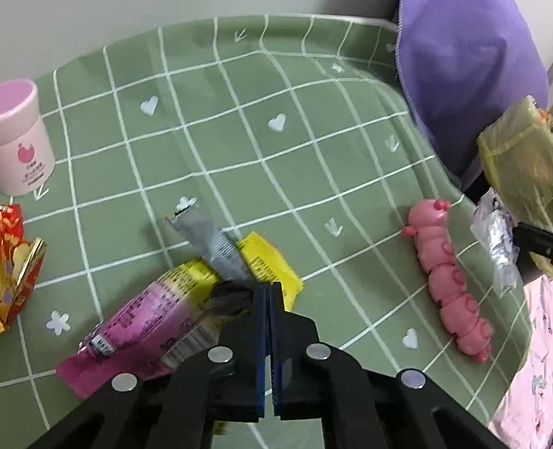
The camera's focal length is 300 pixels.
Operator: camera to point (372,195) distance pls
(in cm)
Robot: 24.7 cm
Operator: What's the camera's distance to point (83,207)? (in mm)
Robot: 167 mm
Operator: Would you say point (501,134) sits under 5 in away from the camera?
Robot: No
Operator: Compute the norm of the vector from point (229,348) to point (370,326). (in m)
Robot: 0.124 m
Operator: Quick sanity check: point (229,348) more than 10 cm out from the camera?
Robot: No
